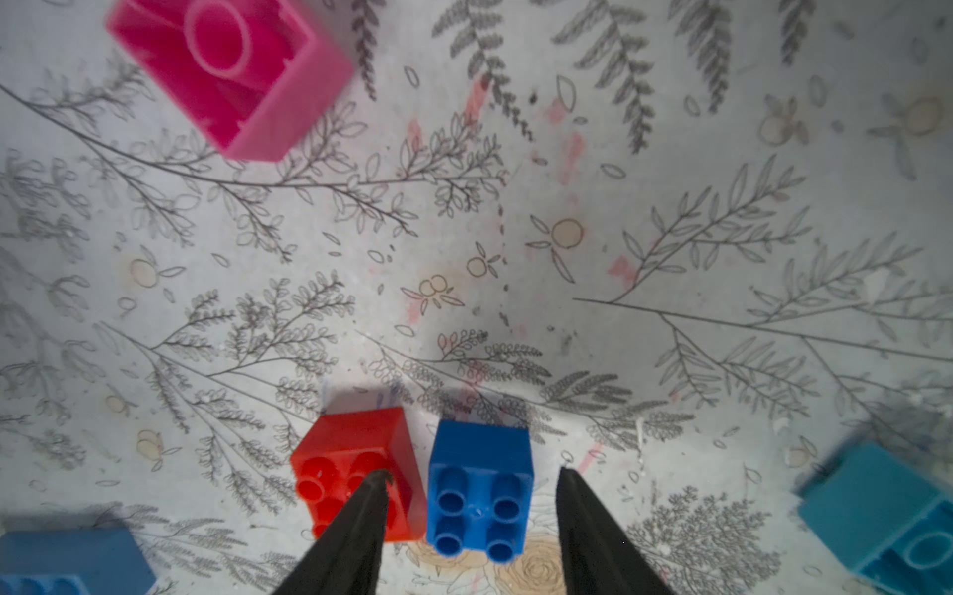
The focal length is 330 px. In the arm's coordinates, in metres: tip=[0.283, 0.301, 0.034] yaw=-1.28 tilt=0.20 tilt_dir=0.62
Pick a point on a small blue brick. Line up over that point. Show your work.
Small blue brick: at (480, 494)
Going straight down, the gripper lands at: (474, 475)
Offset right in the picture ≈ 0.002 m
Offset up in the picture ≈ -0.006 m
Picture right, in the arm's axes = (cos(yaw), sin(yaw)) = (cos(-1.28), sin(-1.28)) = (0.287, -0.958)
Picture up, in the arm's axes = (-sin(yaw), cos(yaw)) = (0.958, 0.287)
Move = offset right * picture right + offset up * picture up = 0.002 * (0.287, -0.958) + (-0.006) * (0.958, 0.287) = (-0.005, -0.004) m
New position = tip + move = (0.283, 0.301) + (-0.005, -0.004) = (0.278, 0.297) m
Length of the move = sqrt((-0.005)^2 + (-0.004)^2) = 0.006 m
Lined up before moving (within 0.02 m)? 0.006 < 0.02, so yes
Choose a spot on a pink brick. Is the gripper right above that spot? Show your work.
Pink brick: at (227, 67)
Going straight down, the gripper lands at: (474, 475)
Offset right in the picture ≈ -0.054 m
Offset up in the picture ≈ 0.100 m
Picture right, in the arm's axes = (cos(yaw), sin(yaw)) = (cos(-1.28), sin(-1.28)) = (0.287, -0.958)
Picture up, in the arm's axes = (-sin(yaw), cos(yaw)) = (0.958, 0.287)
Move = offset right * picture right + offset up * picture up = -0.054 * (0.287, -0.958) + 0.100 * (0.958, 0.287) = (0.080, 0.080) m
New position = tip + move = (0.283, 0.301) + (0.080, 0.080) = (0.363, 0.381) m
Length of the move = sqrt(0.080^2 + 0.080^2) = 0.113 m
Lined up (within 0.02 m)? 0.113 >= 0.02, so no
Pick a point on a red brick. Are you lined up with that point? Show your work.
Red brick: at (355, 443)
Going straight down, the gripper lands at: (474, 475)
Offset right in the picture ≈ -0.037 m
Offset up in the picture ≈ 0.006 m
Picture right, in the arm's axes = (cos(yaw), sin(yaw)) = (cos(-1.28), sin(-1.28)) = (0.287, -0.958)
Picture up, in the arm's axes = (-sin(yaw), cos(yaw)) = (0.958, 0.287)
Move = offset right * picture right + offset up * picture up = -0.037 * (0.287, -0.958) + 0.006 * (0.958, 0.287) = (-0.005, 0.037) m
New position = tip + move = (0.283, 0.301) + (-0.005, 0.037) = (0.278, 0.338) m
Length of the move = sqrt((-0.005)^2 + 0.037^2) = 0.037 m
Lined up (within 0.02 m)? 0.037 >= 0.02, so no
